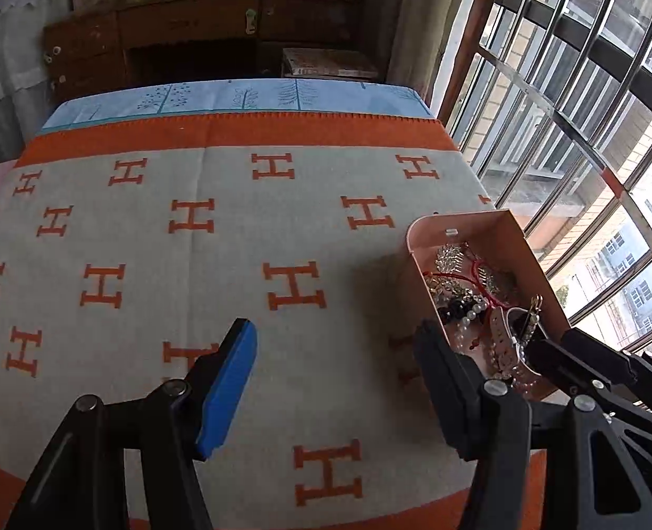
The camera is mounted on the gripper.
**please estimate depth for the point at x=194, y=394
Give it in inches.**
2.9 inches

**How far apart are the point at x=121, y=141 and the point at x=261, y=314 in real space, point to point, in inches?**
12.2 inches

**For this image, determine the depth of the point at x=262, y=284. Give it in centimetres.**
26.3 centimetres

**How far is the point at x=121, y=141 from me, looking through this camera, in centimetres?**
34.1 centimetres

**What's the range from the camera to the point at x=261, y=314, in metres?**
0.248 metres

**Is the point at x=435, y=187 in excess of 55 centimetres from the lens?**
No

